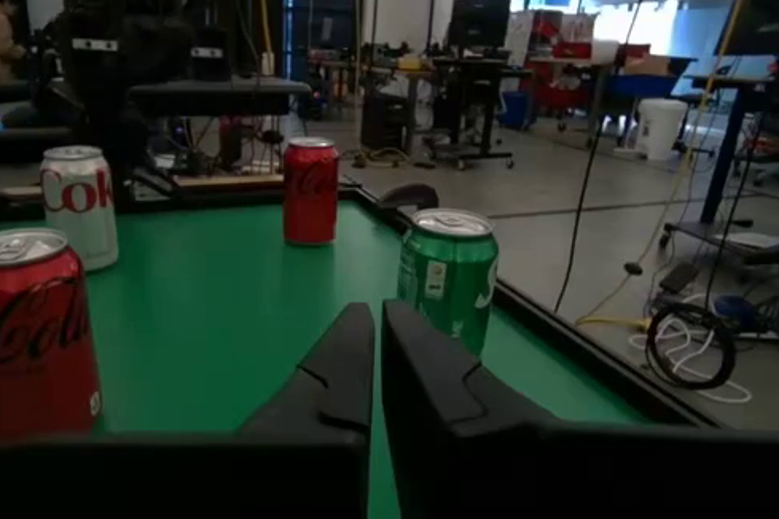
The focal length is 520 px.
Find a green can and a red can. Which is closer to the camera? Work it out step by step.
Green can: at (451, 247), depth: about 33.0 cm
Red can: at (313, 158), depth: about 58.2 cm
Depths: 33.0 < 58.2
Closer: green can
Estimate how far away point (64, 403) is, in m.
0.28
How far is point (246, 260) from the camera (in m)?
0.58
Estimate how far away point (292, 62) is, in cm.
547.4
